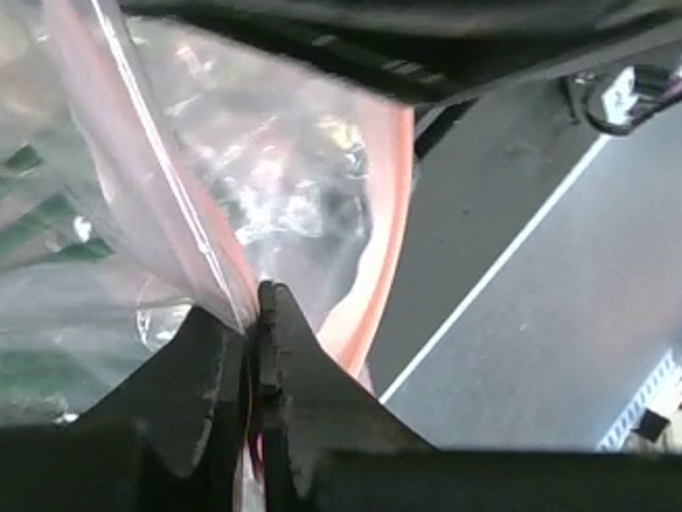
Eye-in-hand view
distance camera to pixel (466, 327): 555 millimeters
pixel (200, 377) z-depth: 92 millimeters
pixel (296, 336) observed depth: 109 millimeters
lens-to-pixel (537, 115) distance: 516 millimeters
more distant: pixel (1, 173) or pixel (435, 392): pixel (435, 392)
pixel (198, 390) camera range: 88 millimeters
